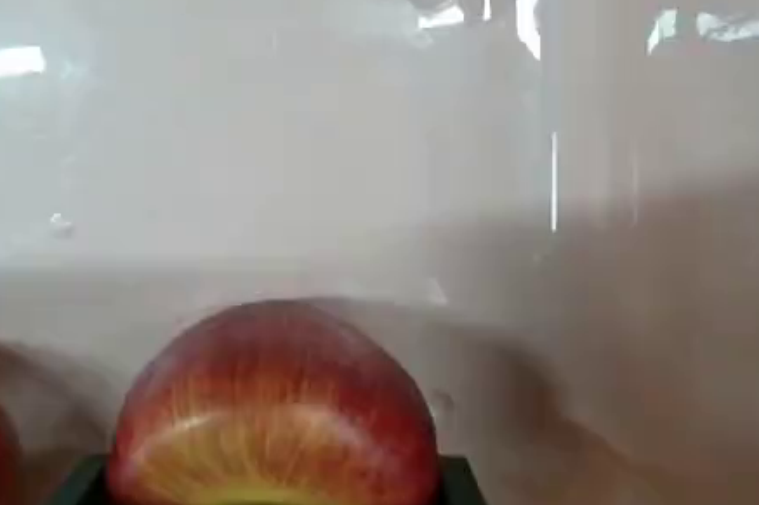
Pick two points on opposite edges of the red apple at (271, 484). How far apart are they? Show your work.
Physical span ≈ 6.3 cm
Opposite edges: (108, 484), (436, 484)
Span in the image = 436 - 108 = 328 px
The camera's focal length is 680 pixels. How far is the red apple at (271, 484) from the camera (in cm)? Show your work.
Distance = focal length × physical span / span in the image = 680 × 6.3 / 328 = 13.1 cm
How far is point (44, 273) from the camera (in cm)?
18.8
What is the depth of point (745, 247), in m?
0.18
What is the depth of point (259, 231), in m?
0.19
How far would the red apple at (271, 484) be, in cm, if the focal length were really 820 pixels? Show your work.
Distance = focal length × physical span / span in the image = 820 × 6.3 / 328 = 15.8 cm
